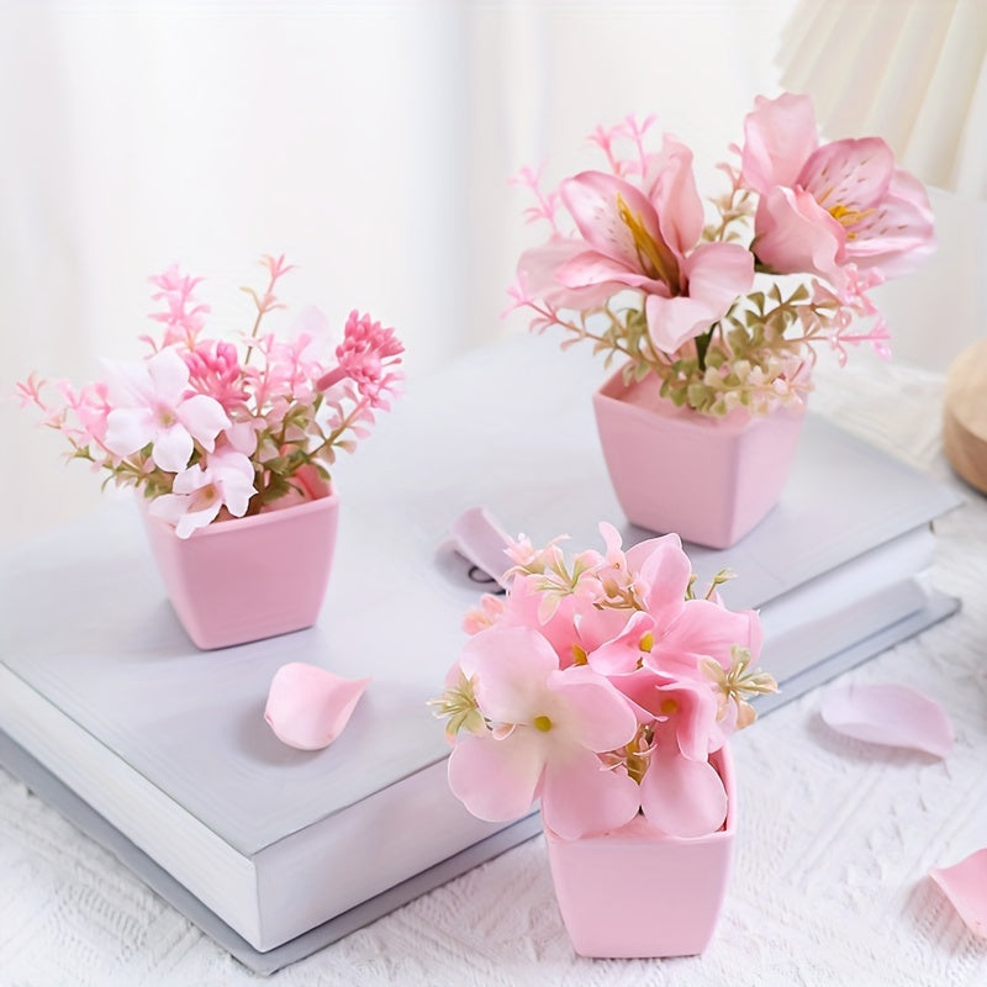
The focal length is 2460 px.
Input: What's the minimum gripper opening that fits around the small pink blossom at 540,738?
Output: I'd estimate 2.5 inches.
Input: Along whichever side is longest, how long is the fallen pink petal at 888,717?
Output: Approximately 1.8 inches.
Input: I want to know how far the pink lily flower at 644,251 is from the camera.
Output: 31.8 inches from the camera.
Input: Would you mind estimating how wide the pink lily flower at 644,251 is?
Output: Somewhere near 2.6 inches.
